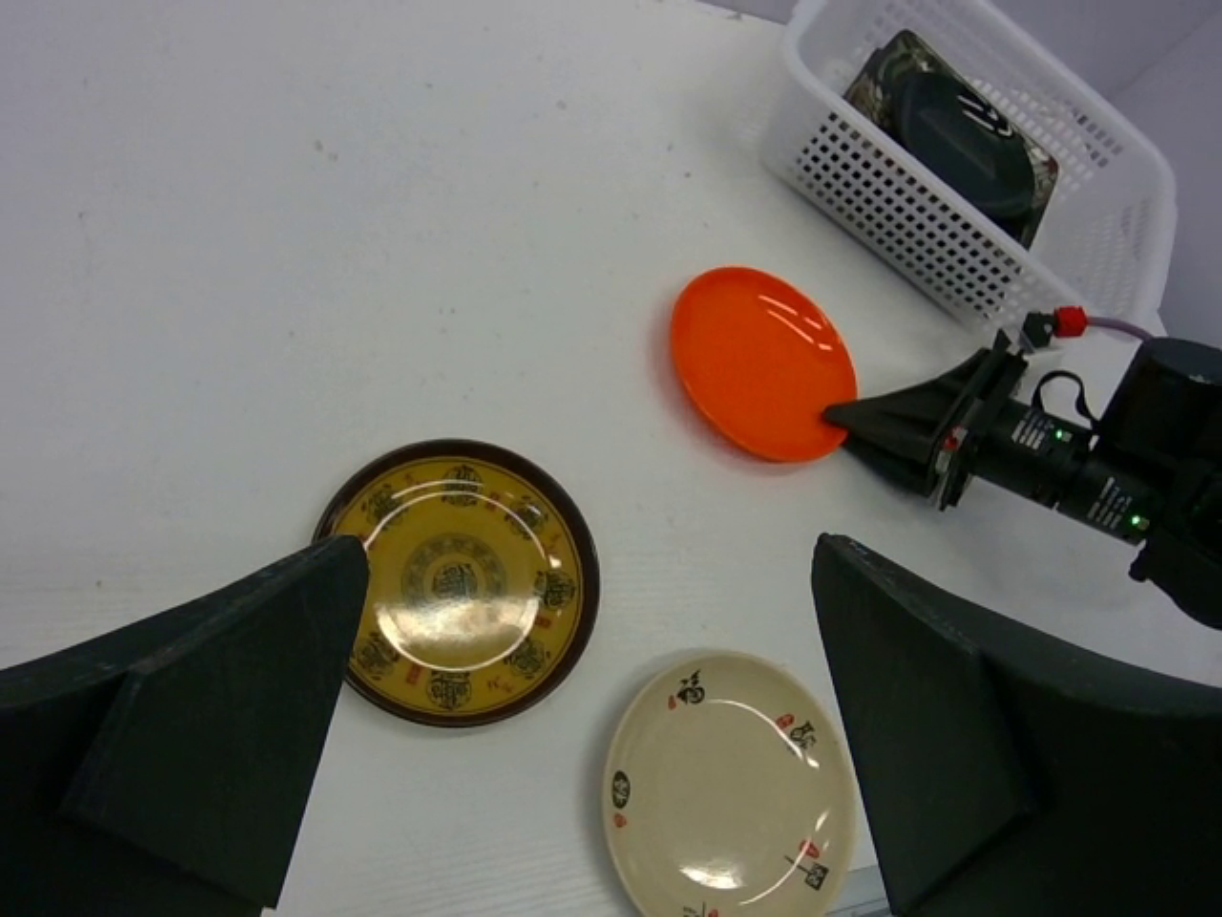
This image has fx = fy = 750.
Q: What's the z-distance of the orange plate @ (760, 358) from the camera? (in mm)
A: 518 millimeters, roughly.
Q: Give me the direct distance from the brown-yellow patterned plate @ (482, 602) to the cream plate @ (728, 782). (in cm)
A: Around 16.5 centimeters, point to point.
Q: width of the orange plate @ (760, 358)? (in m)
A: I'd put it at 0.149 meters.
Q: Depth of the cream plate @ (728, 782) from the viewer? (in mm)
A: The camera is 403 millimeters from the cream plate @ (728, 782).
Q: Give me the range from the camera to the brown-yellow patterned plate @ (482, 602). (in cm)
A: About 39.0 centimeters from the camera.
